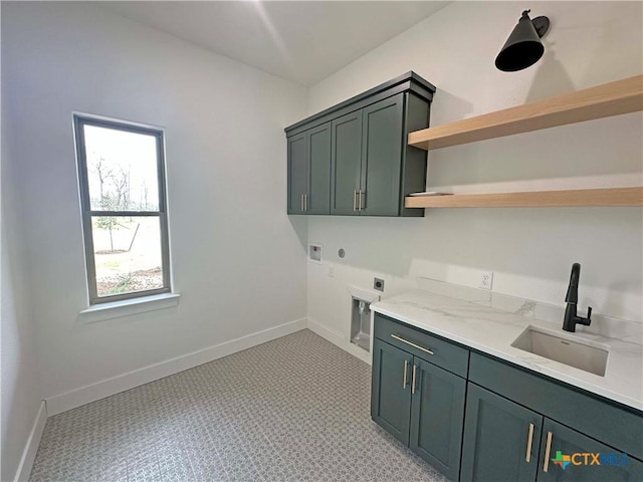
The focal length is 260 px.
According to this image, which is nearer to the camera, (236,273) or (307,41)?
(307,41)

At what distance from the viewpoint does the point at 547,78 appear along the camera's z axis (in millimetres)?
1512

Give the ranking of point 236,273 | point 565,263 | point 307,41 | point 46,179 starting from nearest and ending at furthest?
point 565,263
point 46,179
point 307,41
point 236,273

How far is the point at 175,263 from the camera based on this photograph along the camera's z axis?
2426 millimetres

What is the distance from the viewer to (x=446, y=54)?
1.94 m

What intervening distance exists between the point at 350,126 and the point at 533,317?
1923 millimetres

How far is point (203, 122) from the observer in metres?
2.47

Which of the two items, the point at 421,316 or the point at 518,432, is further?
the point at 421,316

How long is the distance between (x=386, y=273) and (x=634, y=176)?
1.63 meters

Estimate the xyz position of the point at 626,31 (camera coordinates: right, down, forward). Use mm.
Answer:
(1508, -1036, 1285)

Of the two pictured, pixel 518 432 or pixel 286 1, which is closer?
pixel 518 432

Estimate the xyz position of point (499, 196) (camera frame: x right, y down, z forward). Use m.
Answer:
(1.01, -0.25, 1.47)

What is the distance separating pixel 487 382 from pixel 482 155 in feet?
4.62

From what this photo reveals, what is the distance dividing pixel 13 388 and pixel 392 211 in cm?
249

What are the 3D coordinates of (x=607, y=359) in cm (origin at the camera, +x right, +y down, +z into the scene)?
(132, 55, 120)

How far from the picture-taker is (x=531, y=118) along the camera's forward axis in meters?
1.35

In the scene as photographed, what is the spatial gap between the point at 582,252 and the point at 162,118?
3144 millimetres

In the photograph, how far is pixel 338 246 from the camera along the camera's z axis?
2.96m

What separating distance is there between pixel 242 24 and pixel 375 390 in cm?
298

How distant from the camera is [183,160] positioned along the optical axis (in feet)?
7.84

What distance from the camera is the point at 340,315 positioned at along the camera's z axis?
9.77ft

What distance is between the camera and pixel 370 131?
2.08 metres

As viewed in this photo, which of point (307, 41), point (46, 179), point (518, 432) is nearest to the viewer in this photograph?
point (518, 432)
